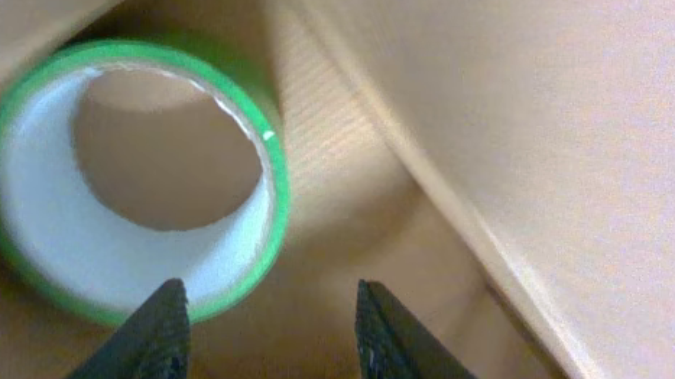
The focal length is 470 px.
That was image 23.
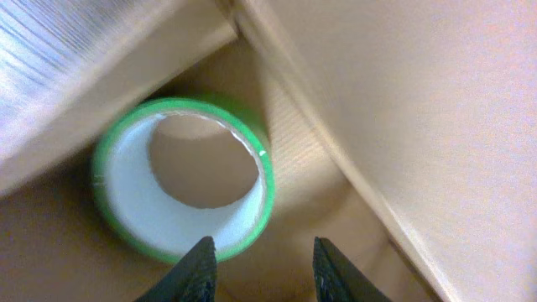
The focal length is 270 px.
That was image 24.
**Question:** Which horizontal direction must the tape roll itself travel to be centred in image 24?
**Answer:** right

